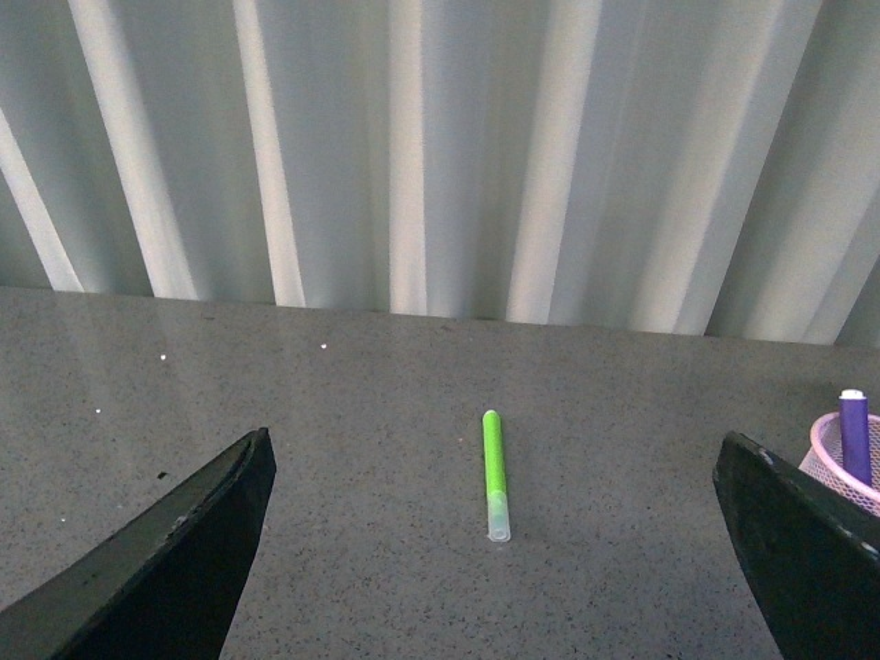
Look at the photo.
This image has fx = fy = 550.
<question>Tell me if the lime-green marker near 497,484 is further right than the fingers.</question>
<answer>Yes.</answer>
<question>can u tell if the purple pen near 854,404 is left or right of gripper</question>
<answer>Right.</answer>
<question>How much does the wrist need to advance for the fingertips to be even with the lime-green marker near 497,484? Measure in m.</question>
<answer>0.239 m.</answer>
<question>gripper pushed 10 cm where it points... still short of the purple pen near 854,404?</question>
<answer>Yes.</answer>
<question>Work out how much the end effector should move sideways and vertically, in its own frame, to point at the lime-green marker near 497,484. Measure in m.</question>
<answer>Right 0.037 m, then down 0.247 m.</answer>
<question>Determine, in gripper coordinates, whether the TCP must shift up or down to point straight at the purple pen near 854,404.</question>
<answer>Down.</answer>
